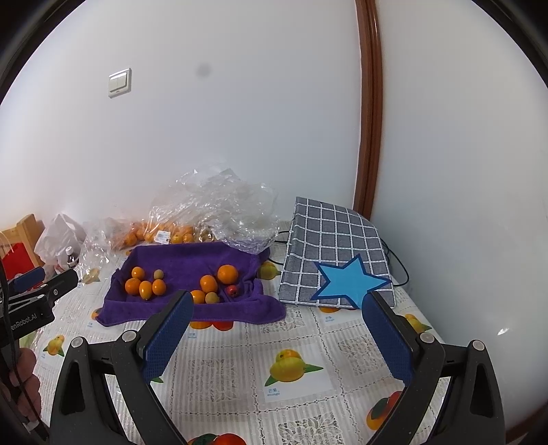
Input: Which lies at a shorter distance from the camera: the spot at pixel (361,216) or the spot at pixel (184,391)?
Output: The spot at pixel (184,391)
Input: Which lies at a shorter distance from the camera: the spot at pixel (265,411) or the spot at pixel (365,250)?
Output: The spot at pixel (265,411)
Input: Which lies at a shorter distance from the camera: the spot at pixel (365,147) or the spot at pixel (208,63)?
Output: The spot at pixel (208,63)
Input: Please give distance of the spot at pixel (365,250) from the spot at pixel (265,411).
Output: About 0.418 m
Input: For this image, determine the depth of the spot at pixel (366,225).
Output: About 0.562 m
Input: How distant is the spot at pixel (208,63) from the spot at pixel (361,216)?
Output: About 0.657 m
